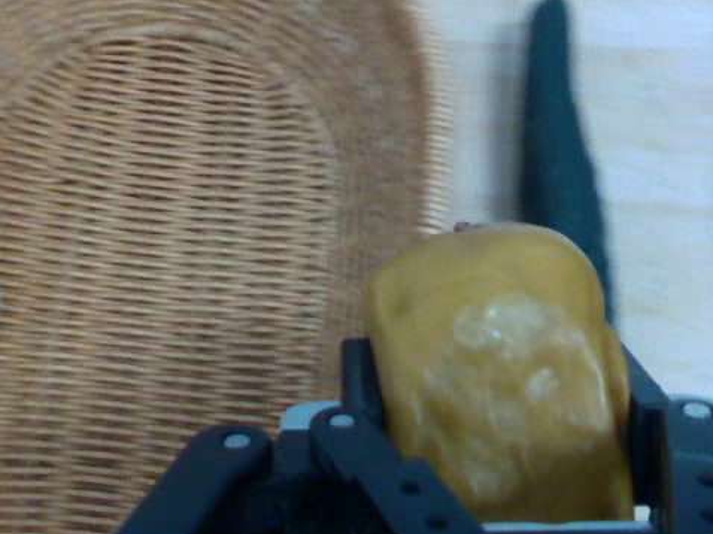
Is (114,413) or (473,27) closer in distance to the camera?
(114,413)

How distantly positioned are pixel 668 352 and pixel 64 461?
0.246m

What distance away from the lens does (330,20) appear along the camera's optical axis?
1.258 ft

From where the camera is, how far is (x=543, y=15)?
1.294 ft

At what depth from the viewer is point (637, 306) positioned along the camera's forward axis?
0.369 m

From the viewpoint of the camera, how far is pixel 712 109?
0.391m

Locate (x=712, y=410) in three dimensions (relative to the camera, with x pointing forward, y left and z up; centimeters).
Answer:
(14.5, -5.6, -2.3)

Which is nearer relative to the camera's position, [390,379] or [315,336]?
[390,379]

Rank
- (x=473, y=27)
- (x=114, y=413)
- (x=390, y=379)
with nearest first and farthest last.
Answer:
1. (x=390, y=379)
2. (x=114, y=413)
3. (x=473, y=27)

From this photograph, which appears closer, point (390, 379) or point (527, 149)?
point (390, 379)

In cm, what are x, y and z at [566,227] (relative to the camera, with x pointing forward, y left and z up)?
(35.3, -8.1, 1.5)

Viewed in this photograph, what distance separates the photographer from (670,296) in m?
0.369

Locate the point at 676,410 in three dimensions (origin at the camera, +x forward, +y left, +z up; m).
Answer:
(0.144, -0.050, -0.023)

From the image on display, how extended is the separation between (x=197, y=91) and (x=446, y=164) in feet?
0.467

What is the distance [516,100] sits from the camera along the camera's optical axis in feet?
1.301

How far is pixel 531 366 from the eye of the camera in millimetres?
159

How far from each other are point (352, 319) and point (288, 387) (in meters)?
0.038

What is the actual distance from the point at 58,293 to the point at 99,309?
1.9cm

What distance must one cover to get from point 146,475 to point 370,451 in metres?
0.251

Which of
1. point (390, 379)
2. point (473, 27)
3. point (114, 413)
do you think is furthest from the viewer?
point (473, 27)

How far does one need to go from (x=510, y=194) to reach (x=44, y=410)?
0.214m

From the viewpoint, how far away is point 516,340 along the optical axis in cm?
16.0

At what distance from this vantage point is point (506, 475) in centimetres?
15.2
